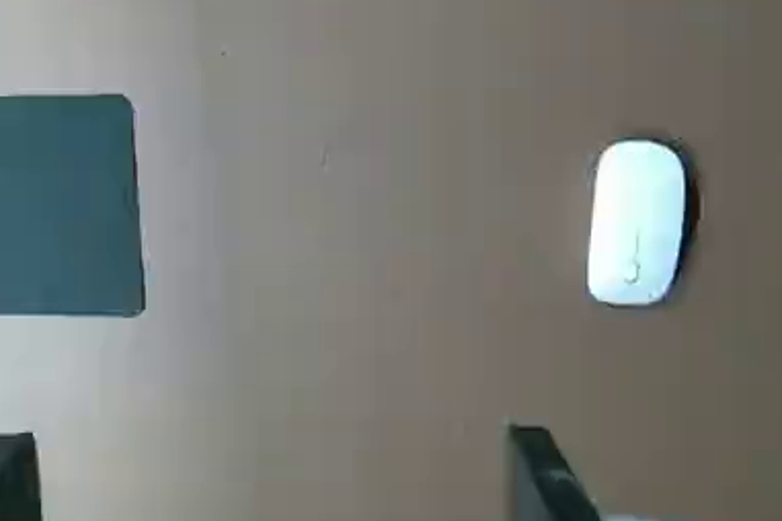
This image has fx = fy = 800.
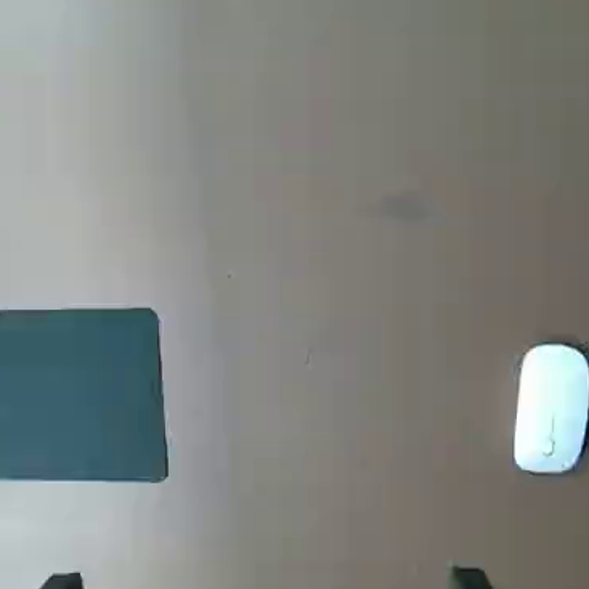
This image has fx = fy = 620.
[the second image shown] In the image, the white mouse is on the right.
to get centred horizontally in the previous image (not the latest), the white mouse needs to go left.
